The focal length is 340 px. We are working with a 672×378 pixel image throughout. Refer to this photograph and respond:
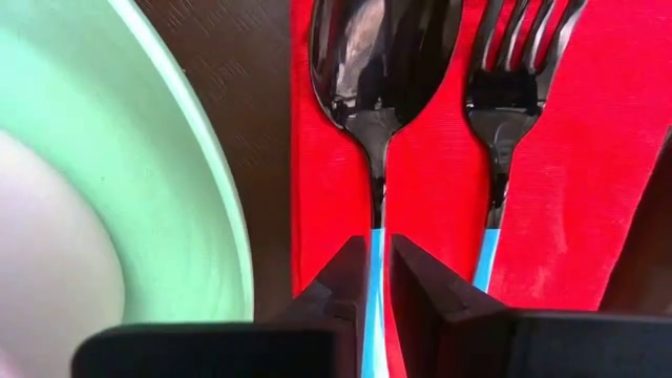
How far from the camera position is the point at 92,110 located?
113mm

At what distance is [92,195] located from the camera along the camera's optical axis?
123 millimetres

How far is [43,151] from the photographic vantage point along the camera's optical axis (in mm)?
117

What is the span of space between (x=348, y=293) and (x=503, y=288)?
85 millimetres

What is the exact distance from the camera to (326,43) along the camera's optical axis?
9.4 cm

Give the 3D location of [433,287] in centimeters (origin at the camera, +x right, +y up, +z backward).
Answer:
(1.8, -2.0, -6.9)

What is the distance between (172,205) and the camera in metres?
0.12

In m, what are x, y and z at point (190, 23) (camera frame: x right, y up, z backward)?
(-0.048, 0.053, -0.107)

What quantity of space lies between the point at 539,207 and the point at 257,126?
0.10 m

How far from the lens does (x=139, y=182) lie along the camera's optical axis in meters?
0.12

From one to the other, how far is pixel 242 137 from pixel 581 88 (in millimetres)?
109

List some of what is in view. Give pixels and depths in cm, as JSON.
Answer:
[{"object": "napkin", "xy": [588, 158], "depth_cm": 10.7}, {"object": "fork", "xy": [516, 72], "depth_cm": 9.8}, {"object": "spoon", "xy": [383, 58], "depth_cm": 9.6}]

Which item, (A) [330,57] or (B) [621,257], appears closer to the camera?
(A) [330,57]

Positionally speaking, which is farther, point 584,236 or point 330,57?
point 584,236

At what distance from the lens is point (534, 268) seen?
0.12 metres

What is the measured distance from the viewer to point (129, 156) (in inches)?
4.62

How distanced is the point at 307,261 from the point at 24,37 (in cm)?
11.6
